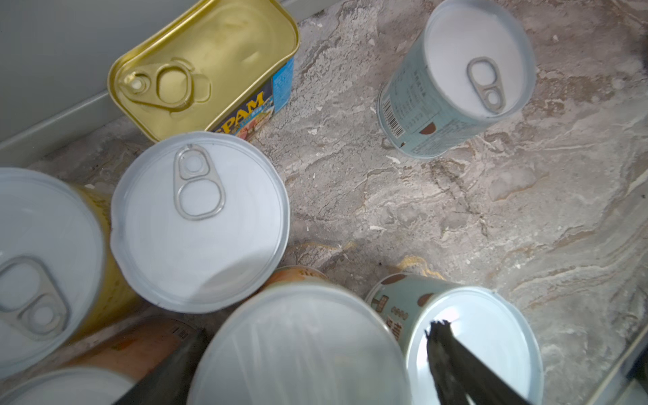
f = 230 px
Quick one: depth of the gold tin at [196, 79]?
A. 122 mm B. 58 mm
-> A
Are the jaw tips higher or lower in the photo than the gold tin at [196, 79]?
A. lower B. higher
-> A
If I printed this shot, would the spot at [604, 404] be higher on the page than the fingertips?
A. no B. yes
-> A
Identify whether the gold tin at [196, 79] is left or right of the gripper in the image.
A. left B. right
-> A
